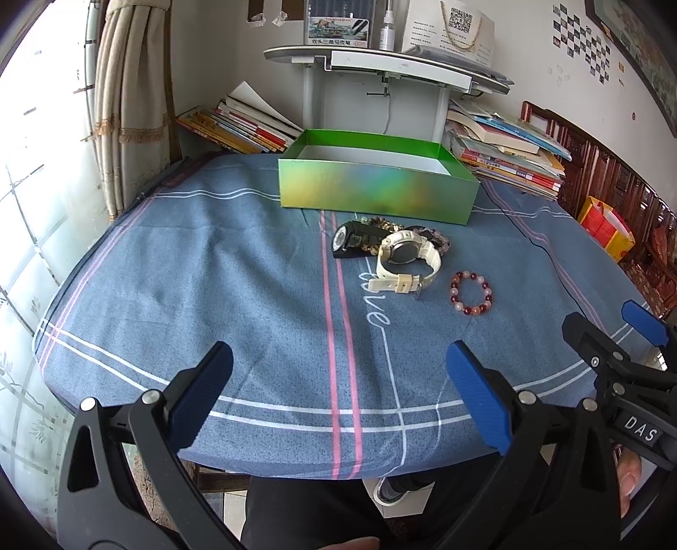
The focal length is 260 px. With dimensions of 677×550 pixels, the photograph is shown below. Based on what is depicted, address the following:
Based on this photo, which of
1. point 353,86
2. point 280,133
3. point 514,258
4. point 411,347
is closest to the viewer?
point 411,347

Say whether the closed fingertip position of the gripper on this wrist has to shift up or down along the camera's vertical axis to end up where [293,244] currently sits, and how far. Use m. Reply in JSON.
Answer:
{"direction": "up", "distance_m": 0.062}

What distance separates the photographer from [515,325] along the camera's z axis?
0.712ft

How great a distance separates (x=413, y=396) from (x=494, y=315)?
12.8 centimetres

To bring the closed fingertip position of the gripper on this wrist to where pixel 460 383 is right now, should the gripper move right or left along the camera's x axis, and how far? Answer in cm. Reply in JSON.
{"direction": "right", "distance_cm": 5.1}

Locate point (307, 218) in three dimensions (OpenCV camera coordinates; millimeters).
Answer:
(-41, -66, 339)

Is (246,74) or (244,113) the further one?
(246,74)

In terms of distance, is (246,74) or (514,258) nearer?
(514,258)

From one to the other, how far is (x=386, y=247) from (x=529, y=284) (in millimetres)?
199

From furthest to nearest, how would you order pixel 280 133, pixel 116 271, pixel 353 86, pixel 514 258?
pixel 353 86, pixel 280 133, pixel 514 258, pixel 116 271

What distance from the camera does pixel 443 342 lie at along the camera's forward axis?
0.204 m

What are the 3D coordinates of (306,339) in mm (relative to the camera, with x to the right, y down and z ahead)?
(-25, 56, 200)

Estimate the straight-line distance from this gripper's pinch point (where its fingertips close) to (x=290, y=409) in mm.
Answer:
74

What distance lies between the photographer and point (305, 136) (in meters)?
0.451

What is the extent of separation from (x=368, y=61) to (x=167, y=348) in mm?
464

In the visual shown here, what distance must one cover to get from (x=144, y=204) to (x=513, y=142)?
0.752 m

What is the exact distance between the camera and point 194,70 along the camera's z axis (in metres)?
0.446

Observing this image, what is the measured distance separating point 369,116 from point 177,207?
0.544m

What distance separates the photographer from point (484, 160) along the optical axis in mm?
502

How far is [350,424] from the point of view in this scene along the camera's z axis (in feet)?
0.496

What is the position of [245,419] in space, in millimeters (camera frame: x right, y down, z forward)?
(-63, 103, 148)

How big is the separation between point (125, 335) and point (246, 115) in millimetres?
483

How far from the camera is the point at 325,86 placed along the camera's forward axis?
0.568 metres

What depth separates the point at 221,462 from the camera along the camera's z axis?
0.420 ft

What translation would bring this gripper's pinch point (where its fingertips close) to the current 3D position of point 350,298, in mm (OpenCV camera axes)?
(12, -7, 107)

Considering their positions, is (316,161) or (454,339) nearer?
(454,339)

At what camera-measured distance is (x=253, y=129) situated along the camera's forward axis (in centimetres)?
49.5
